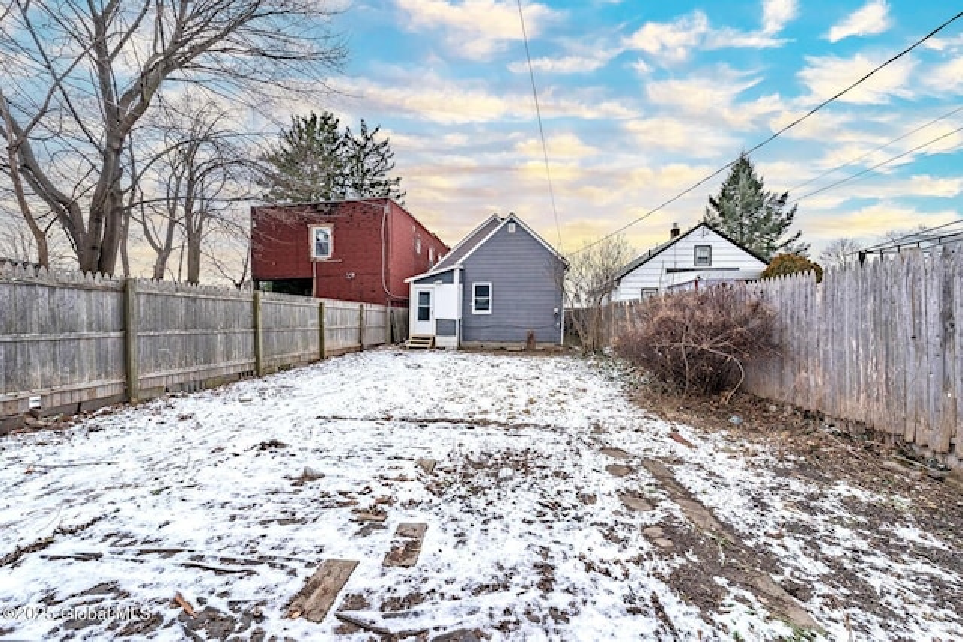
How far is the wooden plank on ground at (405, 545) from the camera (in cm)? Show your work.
Endpoints: (413, 522), (399, 567)
Real span ≈ 26.5 cm
Apparent span = √((413 − 399)² + (567 − 522)²) = 47 px
Focal length ≈ 420 px
Distance from the camera = focal length × real span / apparent span = 420 × 26.5 / 47 = 236.8 cm
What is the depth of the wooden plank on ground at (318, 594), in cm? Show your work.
Endpoints: (287, 615), (358, 562)
Real span ≈ 41.5 cm
Apparent span = √((358 − 287)² + (615 − 562)²) = 89 px
Distance from the camera = focal length × real span / apparent span = 420 × 41.5 / 89 = 195.8 cm
